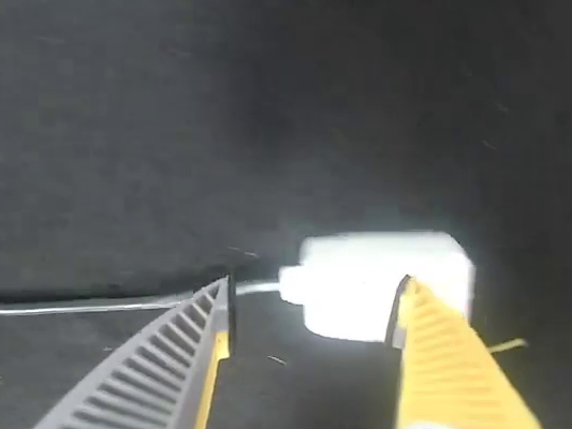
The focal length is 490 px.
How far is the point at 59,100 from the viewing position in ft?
0.488

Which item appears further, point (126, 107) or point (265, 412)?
point (265, 412)

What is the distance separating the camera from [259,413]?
18.9 centimetres

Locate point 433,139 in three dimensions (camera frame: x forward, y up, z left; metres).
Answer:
(0.155, 0.024, -0.046)

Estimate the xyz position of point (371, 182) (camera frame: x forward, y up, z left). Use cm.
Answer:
(16.0, 1.0, -2.8)

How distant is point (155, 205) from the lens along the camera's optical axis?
16.0 cm

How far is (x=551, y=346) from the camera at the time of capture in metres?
0.181

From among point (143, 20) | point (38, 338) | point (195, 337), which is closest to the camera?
point (195, 337)

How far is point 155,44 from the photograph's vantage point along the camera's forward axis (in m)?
0.144

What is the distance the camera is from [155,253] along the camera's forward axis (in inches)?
6.53

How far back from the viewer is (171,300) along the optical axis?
0.172m

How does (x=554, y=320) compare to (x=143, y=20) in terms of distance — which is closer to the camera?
(x=143, y=20)

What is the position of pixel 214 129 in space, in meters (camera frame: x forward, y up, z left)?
(0.153, 0.027, 0.022)

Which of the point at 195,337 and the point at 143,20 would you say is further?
the point at 143,20

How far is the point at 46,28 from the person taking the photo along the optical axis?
0.142 m

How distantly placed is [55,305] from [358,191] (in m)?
0.113

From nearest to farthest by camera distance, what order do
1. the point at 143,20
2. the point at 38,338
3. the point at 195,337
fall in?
1. the point at 195,337
2. the point at 143,20
3. the point at 38,338

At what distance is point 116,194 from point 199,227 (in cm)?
2.9

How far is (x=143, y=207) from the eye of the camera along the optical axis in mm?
160

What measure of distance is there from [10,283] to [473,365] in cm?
15.1

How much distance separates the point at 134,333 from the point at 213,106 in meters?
0.086

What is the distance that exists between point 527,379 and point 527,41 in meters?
0.122

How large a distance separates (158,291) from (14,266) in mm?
49
